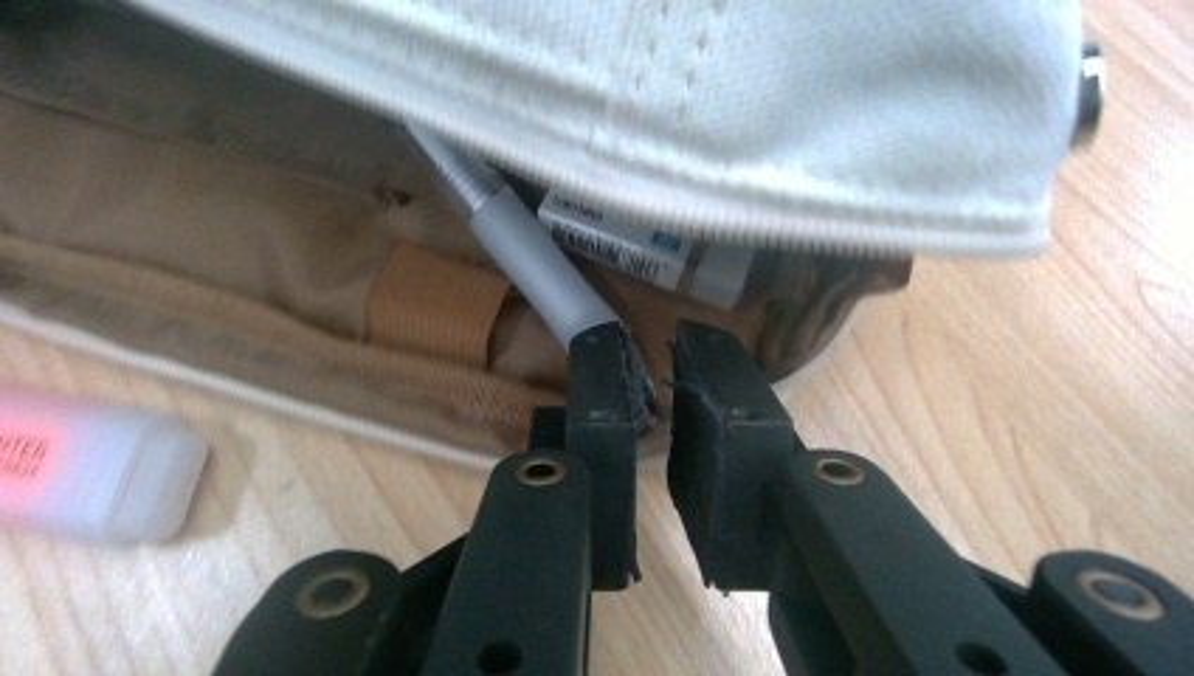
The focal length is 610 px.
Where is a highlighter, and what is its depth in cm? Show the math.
Location: (102, 460)
Edge pixels: (87, 539), (106, 403)
Span in pixels = √((106 - 87)² + (539 - 403)²) = 137 px
True span ≈ 2.5 cm
Depth = focal length · true span / span in pixels = 610 · 2.5 / 137 = 11.1 cm
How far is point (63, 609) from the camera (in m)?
0.12
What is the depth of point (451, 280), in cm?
11.8
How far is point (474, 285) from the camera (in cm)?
11.7
